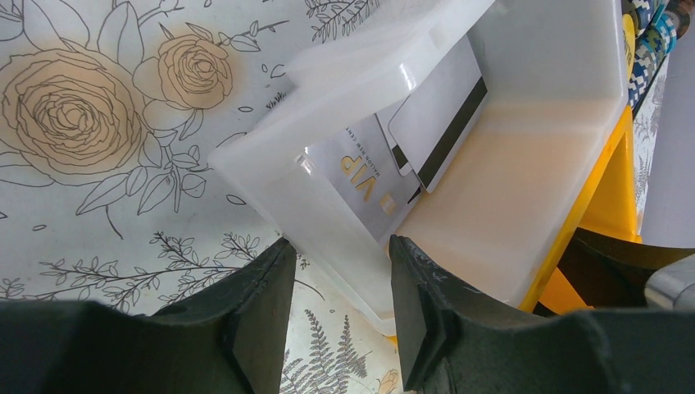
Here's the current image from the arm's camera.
**if the gripper stays where it is, does the flower-printed table cover at [141, 80] have to go left to line up with it? (yes/no)**
No.

**The shallow translucent white plastic bin at [486, 223] is the target. Does the flower-printed table cover at [141, 80] need to go farther from the camera or closer to it to reach it? Answer with one word.**
Farther.

**Which way must the shallow translucent white plastic bin at [486, 223] move to reach the flower-printed table cover at [141, 80], left or right?**
Left.

**Using the shallow translucent white plastic bin at [486, 223] as the origin, is the flower-printed table cover at [141, 80] up or down along the image's vertical axis?**
Up.

